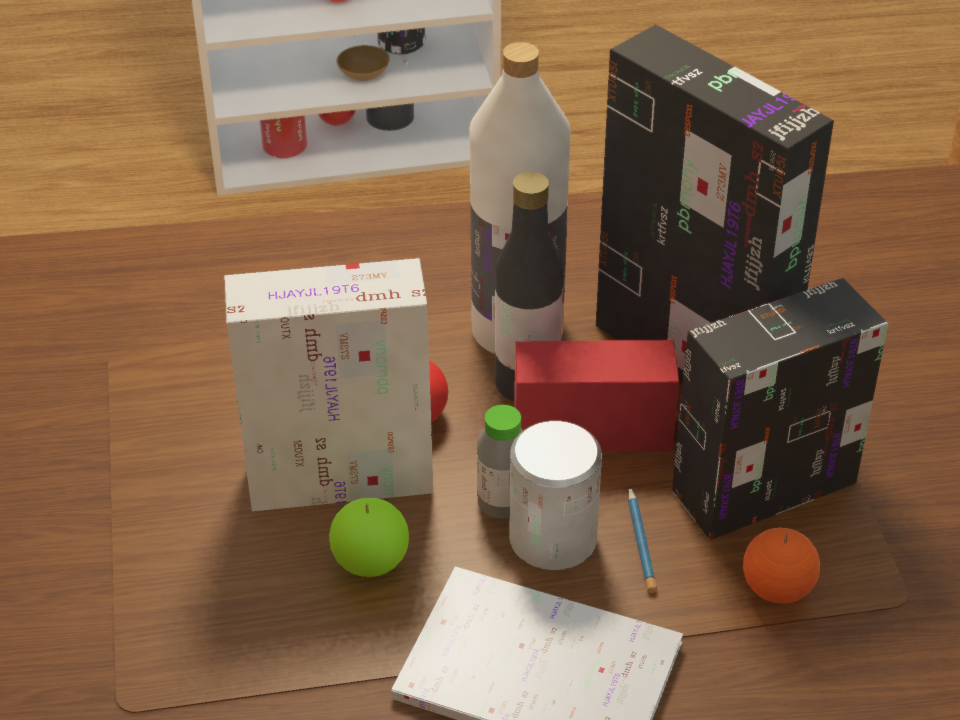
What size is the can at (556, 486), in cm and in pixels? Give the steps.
Physical span: about 12.6 cm
Endpoints: (556, 421), (556, 570)
Span in the image = 570 - 421 = 149 px
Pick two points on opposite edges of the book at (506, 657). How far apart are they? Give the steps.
Physical span: about 19.7 cm
Endpoints: (421, 633), (658, 702)
Span in the image = sqrt((658 - 421)^2 + (702 - 633)^2) = 247 px
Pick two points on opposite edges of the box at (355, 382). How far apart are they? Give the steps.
Physical span: about 15.7 cm
Endpoints: (236, 393), (429, 376)
Span in the image = sqrt((429 - 236)^2 + (393 - 376)^2) = 194 px
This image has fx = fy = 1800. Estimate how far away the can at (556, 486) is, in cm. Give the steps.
Depth = focal length * physical span / span in the image = 1800 * 12.6 / 149 = 152.2 cm
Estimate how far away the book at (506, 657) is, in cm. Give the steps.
Depth = focal length * physical span / span in the image = 1800 * 19.7 / 247 = 143.6 cm
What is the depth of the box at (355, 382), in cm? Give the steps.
Depth = focal length * physical span / span in the image = 1800 * 15.7 / 194 = 145.7 cm
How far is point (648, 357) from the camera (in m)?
1.571
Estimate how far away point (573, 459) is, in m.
1.448
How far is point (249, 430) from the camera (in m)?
1.490
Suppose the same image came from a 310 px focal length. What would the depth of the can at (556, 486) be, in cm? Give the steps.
Depth = focal length * physical span / span in the image = 310 * 12.6 / 149 = 26.2 cm
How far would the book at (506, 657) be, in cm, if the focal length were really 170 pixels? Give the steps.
Depth = focal length * physical span / span in the image = 170 * 19.7 / 247 = 13.6 cm
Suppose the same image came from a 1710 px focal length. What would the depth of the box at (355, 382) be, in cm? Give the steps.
Depth = focal length * physical span / span in the image = 1710 * 15.7 / 194 = 138.4 cm
